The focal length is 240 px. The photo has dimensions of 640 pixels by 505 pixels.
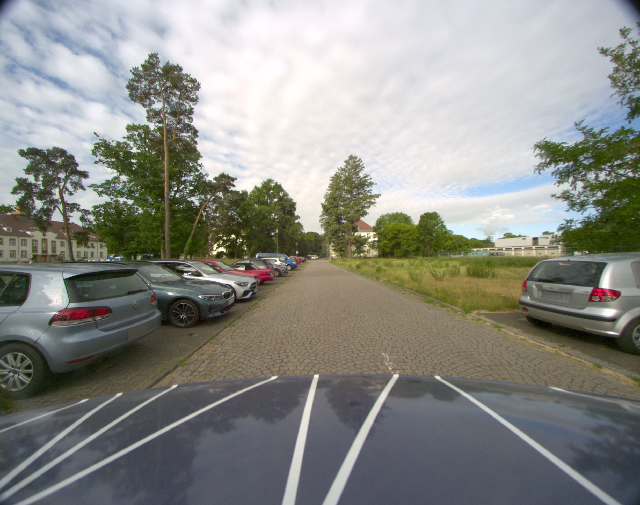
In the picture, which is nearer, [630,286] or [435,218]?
[630,286]

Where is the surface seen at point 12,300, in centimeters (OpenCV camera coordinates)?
(-338, 53, 253)

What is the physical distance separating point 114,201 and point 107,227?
7.36 m

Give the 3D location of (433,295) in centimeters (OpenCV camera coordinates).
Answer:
(411, 157, 860)

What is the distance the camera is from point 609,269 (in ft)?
12.3

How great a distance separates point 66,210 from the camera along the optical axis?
42.2 metres

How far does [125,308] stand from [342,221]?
67.6 metres

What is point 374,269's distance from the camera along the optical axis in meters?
19.3

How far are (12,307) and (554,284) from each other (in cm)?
830

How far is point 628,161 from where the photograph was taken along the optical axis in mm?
6557

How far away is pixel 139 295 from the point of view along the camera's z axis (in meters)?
3.73

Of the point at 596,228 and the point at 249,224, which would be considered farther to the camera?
the point at 249,224

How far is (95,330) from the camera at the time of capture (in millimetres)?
2900

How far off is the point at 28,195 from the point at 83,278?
5793 cm

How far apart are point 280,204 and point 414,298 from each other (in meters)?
68.7

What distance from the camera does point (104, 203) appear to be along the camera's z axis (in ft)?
201

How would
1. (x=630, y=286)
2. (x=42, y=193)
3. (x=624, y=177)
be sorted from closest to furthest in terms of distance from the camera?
(x=630, y=286) < (x=624, y=177) < (x=42, y=193)

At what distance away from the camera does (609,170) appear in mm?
6828

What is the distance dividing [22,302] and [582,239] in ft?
41.6

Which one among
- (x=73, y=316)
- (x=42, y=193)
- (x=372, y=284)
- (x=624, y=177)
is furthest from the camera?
(x=42, y=193)

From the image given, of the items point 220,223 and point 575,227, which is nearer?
point 575,227

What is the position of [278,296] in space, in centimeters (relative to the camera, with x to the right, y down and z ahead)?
(-176, 189, 1000)

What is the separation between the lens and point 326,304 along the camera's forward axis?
766 cm
